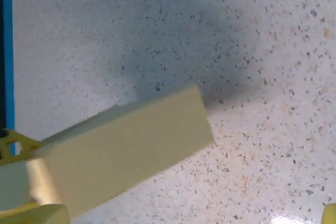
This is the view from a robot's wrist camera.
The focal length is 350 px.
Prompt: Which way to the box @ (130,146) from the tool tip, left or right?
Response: left

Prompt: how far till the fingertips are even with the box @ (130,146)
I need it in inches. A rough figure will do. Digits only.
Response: 4

